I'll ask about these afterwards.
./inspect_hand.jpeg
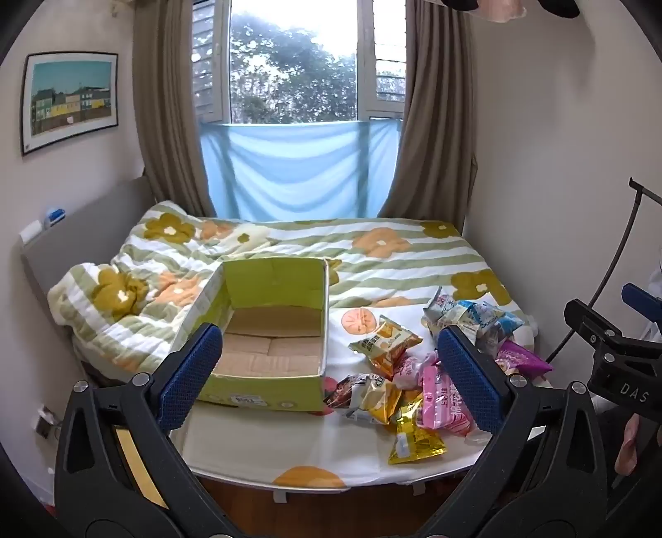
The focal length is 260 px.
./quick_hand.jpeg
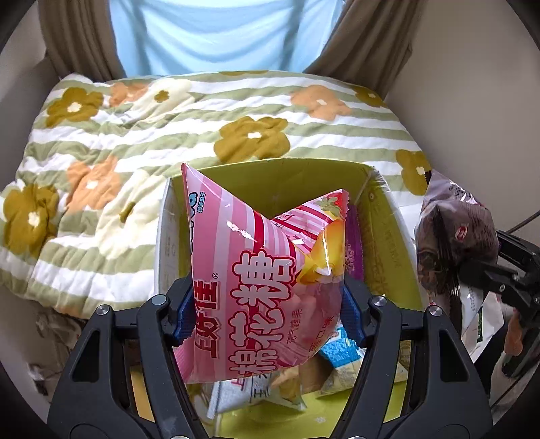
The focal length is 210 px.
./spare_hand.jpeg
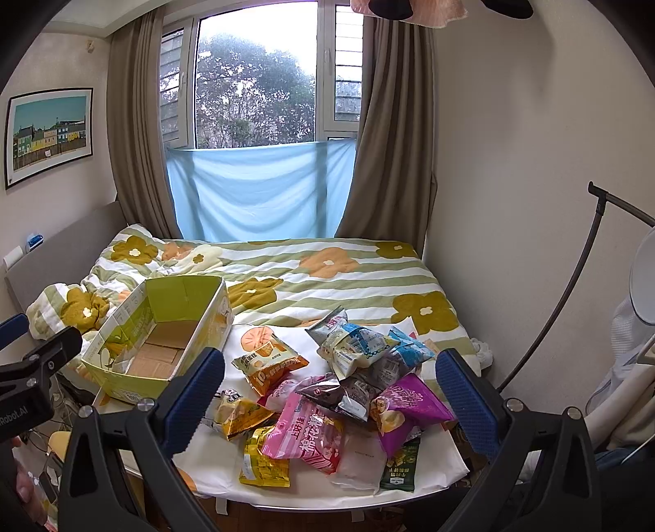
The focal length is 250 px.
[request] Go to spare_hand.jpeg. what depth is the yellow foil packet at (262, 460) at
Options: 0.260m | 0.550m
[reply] 0.260m
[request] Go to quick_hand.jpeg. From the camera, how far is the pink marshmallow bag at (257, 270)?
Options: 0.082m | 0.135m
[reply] 0.082m
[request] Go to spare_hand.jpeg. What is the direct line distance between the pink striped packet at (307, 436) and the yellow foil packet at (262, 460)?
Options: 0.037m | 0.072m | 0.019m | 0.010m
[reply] 0.072m
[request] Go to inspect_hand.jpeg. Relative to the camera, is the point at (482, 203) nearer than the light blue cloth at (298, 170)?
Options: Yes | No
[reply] Yes
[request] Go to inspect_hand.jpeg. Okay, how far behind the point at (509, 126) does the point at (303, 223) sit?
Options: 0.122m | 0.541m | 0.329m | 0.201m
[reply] 0.541m
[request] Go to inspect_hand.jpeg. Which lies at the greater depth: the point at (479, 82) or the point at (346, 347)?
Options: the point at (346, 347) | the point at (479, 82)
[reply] the point at (479, 82)
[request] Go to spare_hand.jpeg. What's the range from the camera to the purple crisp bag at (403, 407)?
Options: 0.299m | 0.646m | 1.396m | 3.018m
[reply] 0.299m
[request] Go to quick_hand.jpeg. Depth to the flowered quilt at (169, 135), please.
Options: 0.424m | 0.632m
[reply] 0.632m
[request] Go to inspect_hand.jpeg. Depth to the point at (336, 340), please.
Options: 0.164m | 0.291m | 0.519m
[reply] 0.519m
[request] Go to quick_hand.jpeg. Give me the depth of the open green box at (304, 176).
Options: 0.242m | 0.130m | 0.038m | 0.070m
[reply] 0.242m
